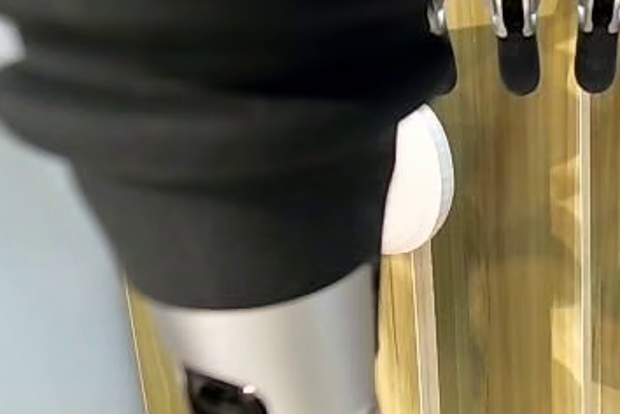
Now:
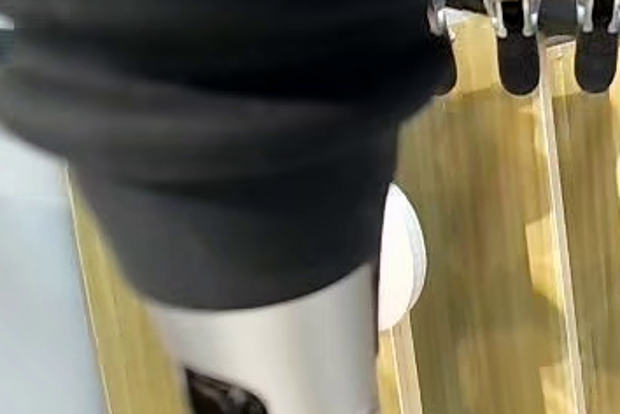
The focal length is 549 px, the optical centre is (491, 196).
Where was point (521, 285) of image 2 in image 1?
[539, 224]
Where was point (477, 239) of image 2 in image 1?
[498, 177]
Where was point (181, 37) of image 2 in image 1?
on the gripper
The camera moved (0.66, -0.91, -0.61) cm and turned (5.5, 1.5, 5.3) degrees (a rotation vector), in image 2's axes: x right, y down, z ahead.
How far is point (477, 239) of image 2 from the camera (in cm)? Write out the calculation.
Same point in image 1: (498, 177)
Lens distortion: small
With the camera's turn undone = (498, 177) rotated by (-5.5, -1.5, -5.3) degrees = (484, 230)
Shift in y = 230 - 239 = -9 px, too small to triangulate
Estimated depth ≈ 48.0 cm
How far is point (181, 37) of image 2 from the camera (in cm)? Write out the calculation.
Same point in image 1: it moves with the camera, so can't triangulate
Estimated depth ≈ 4.0 cm
